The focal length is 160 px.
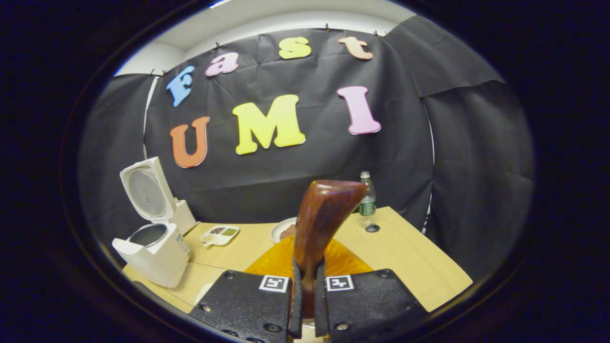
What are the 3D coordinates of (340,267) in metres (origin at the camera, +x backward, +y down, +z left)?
(-0.084, 0.073, -0.023)

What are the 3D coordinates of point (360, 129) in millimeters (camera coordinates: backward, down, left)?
(-708, -249, -269)

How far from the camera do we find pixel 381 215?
0.591 meters

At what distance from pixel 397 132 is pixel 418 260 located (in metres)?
0.707

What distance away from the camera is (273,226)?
2.076 feet

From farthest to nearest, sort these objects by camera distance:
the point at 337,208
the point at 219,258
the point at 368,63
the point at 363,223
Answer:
the point at 368,63
the point at 363,223
the point at 219,258
the point at 337,208

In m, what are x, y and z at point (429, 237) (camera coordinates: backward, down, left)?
(-0.741, 0.513, -0.871)

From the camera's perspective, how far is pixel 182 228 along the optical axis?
0.534m

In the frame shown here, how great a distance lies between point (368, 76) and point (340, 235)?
914 mm

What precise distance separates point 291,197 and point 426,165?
811 millimetres

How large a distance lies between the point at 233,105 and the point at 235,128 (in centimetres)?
15.9

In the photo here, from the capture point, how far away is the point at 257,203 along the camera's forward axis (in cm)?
77.0

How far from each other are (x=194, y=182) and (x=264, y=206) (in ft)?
1.476

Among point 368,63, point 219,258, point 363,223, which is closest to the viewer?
point 219,258

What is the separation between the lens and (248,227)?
2.074 ft

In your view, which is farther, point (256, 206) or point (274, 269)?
point (256, 206)

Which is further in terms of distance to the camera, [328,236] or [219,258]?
[219,258]

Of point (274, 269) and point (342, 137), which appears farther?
point (342, 137)

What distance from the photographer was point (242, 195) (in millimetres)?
758

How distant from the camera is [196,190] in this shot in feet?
2.336

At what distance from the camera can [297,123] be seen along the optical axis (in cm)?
73.9

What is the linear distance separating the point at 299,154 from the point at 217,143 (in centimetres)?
45.3

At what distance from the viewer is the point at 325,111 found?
0.721 metres
